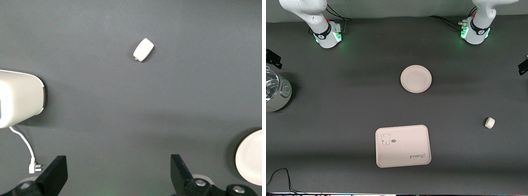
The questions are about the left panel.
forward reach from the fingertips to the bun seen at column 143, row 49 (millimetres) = 359
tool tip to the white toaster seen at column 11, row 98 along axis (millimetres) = 284
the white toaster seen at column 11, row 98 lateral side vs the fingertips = left
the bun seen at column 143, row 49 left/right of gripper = right
